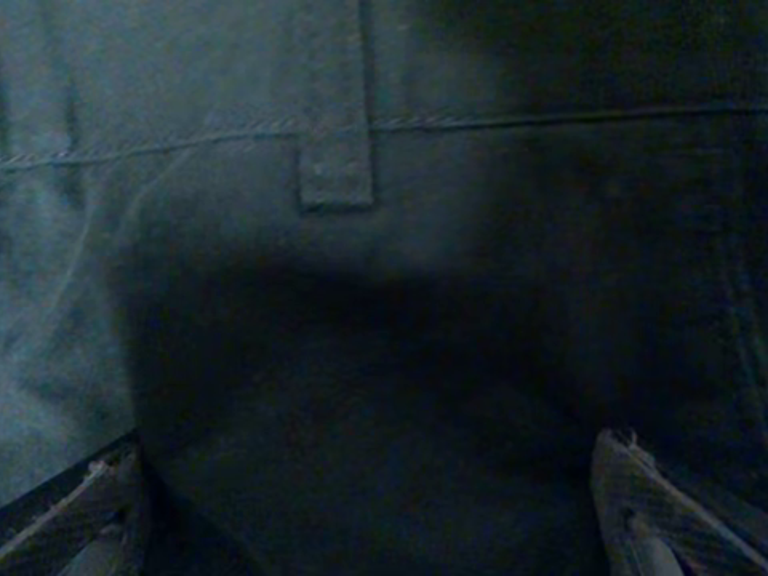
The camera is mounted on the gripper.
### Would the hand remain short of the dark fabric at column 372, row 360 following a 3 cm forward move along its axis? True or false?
False.

